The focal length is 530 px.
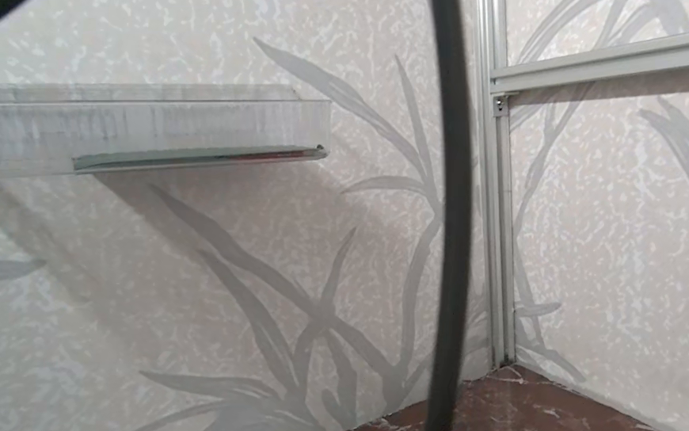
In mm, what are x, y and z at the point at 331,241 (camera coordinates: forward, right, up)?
(712, -14, -35)

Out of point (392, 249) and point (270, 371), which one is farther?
point (392, 249)

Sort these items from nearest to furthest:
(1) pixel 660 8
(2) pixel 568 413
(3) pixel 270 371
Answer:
(1) pixel 660 8
(2) pixel 568 413
(3) pixel 270 371

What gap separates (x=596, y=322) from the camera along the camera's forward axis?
67.7 centimetres

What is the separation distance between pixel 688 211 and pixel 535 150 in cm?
22.9

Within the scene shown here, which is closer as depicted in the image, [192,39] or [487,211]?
[192,39]

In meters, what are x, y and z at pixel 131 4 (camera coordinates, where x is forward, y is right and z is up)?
(0.594, -0.216, 0.201)

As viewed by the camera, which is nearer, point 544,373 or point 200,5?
point 200,5

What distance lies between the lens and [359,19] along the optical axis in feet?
2.305

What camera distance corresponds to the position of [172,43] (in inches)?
24.16

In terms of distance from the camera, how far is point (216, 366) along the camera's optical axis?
2.164 ft

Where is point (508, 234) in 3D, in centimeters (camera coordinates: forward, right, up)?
(80.0, 25.3, -3.0)

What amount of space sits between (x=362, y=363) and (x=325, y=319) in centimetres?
8.6

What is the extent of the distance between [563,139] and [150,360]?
1.882 feet

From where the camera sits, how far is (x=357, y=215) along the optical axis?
2.376 feet

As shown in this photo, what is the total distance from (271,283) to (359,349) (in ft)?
0.522

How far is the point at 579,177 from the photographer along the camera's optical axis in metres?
0.676

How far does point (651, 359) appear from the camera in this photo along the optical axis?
60.6cm

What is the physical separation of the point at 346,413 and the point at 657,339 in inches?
16.35

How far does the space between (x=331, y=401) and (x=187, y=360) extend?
0.203m

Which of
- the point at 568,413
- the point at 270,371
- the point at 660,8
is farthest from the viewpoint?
the point at 270,371

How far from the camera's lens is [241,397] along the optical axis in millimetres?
675

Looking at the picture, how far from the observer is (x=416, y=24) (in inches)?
29.04
